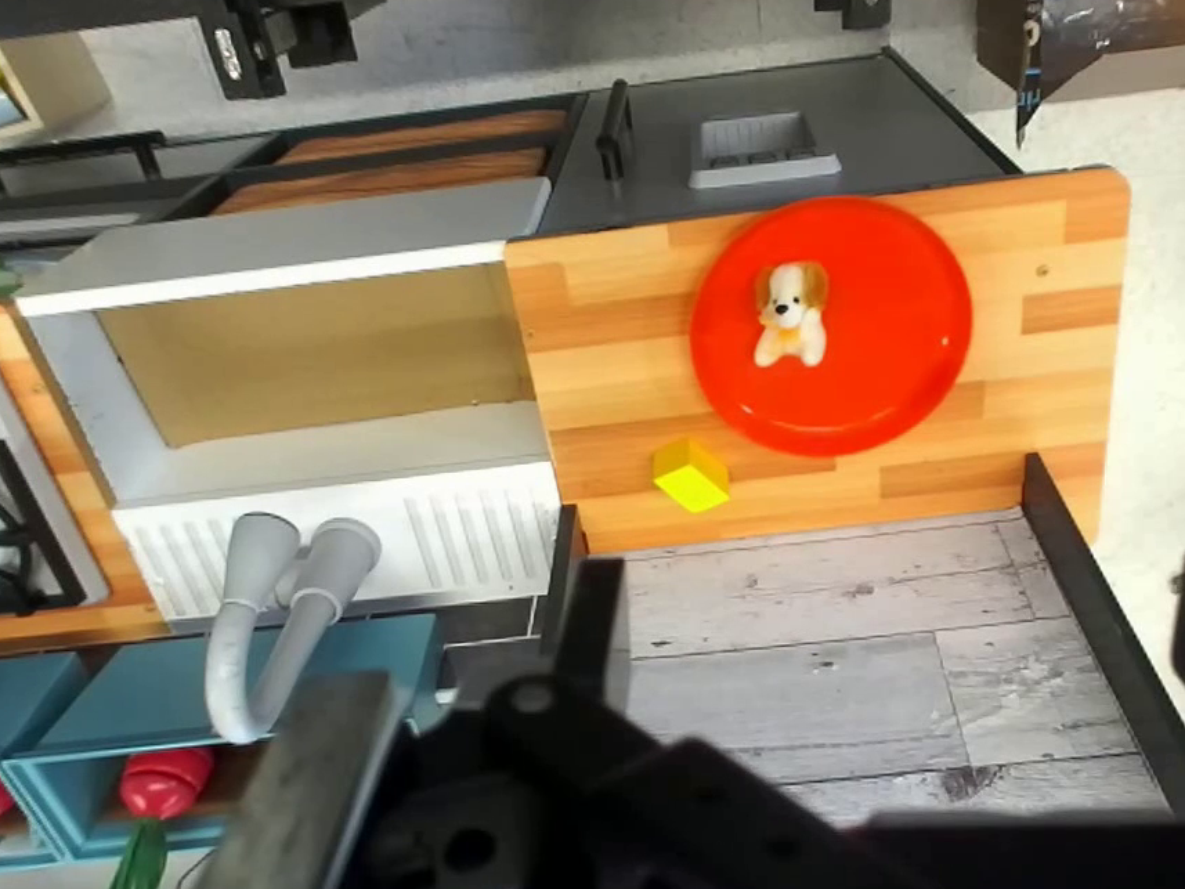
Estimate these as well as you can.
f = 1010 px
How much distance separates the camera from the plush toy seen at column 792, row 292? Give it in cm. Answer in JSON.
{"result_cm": 60.3}
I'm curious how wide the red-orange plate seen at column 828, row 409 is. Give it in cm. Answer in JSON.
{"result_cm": 17.6}
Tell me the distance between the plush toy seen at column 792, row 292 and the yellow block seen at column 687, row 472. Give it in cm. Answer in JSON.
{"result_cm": 16.0}
